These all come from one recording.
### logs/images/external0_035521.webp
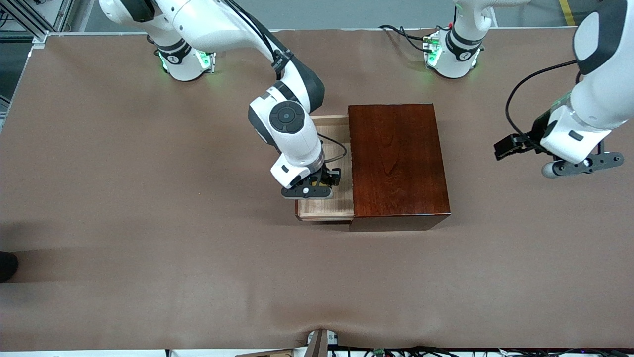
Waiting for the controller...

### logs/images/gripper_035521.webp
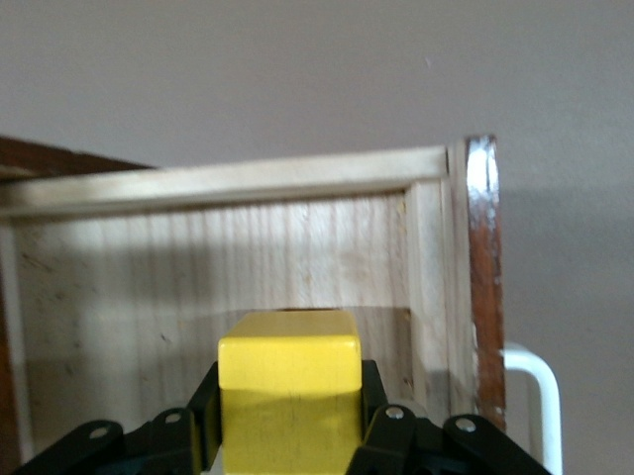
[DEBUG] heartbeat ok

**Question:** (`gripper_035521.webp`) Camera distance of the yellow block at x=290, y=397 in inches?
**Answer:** Approximately 5.4 in.

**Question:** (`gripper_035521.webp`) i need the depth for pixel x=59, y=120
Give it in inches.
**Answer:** About 13.6 in from the camera.

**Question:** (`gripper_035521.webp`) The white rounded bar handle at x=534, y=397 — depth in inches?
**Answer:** Depth: 6.0 in.

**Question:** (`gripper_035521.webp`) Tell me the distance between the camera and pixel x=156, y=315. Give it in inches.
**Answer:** That's 7.8 in.

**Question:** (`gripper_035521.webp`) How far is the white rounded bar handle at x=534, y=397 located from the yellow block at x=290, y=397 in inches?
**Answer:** Around 3.9 in.

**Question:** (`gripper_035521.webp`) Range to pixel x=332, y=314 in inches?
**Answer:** The camera is 6.9 in from pixel x=332, y=314.

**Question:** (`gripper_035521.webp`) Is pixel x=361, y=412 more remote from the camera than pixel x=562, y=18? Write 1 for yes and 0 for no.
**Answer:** 0

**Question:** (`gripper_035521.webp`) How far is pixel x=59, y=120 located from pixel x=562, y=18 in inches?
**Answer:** I get 16.5 in.

